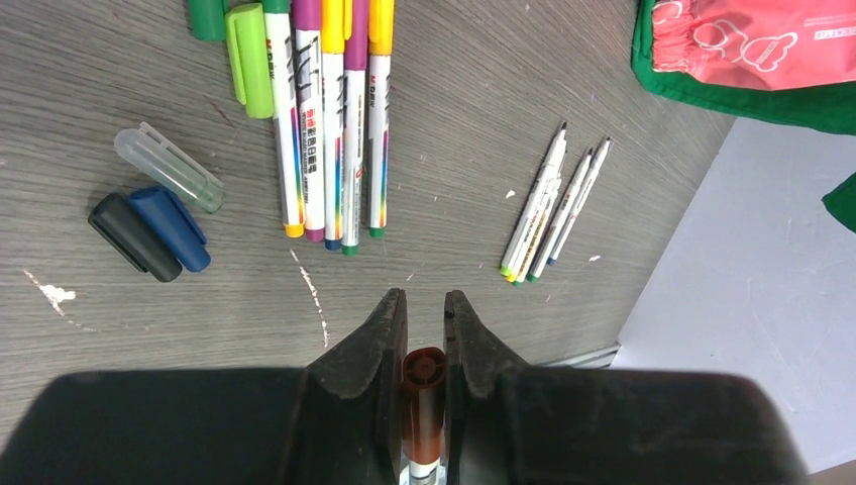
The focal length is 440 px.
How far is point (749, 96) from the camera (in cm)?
39.0
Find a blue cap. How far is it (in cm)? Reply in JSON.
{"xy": [155, 202], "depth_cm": 16.5}
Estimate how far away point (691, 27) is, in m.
0.341
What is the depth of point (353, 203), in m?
0.229
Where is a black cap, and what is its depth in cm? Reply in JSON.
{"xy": [117, 221], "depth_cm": 16.0}
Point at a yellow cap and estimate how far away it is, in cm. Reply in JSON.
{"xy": [337, 30], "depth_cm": 18.3}
